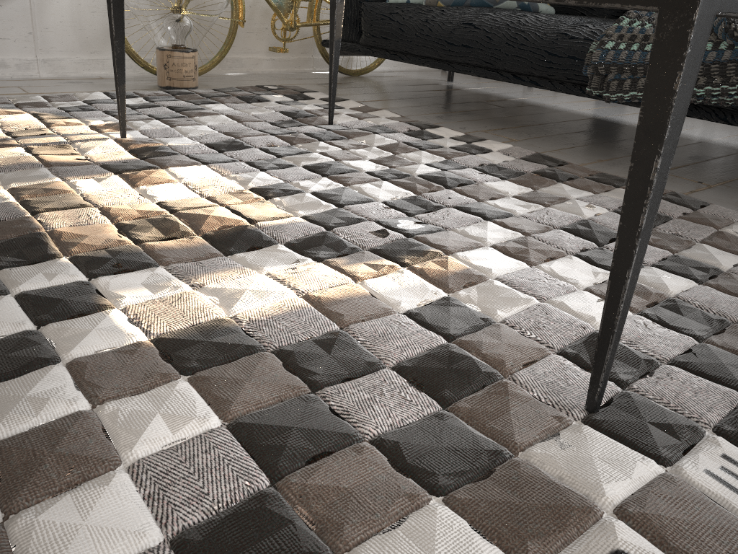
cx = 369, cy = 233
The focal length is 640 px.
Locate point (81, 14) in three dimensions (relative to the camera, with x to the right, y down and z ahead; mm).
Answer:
(-1222, -933, 2714)

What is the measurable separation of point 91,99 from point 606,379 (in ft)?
6.77

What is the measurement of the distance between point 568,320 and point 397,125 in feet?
4.40

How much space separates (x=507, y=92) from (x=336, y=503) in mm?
3053

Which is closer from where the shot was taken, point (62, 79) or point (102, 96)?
point (102, 96)

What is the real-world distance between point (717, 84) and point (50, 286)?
63.5 inches

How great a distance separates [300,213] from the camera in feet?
4.19

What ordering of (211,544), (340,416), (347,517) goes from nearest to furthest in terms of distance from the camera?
(211,544) → (347,517) → (340,416)

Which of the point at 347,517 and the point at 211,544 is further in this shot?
the point at 347,517

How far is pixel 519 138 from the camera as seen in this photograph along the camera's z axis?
224cm

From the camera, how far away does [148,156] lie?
157 centimetres

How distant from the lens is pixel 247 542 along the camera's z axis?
0.51 metres

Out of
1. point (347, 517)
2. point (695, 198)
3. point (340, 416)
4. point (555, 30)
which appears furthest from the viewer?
point (555, 30)

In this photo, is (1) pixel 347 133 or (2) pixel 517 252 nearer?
(2) pixel 517 252

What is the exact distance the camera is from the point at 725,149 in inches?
92.1

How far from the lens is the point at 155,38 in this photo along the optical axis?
252 centimetres

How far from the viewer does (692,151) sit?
226 centimetres

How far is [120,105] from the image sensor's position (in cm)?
167

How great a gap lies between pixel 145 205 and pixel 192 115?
2.94 feet

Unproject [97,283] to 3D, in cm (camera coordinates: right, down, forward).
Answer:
(-39, 7, 92)

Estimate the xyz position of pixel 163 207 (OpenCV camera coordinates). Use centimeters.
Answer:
(-40, -5, 125)

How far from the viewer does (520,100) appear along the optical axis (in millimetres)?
3116

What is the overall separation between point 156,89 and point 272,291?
198 cm
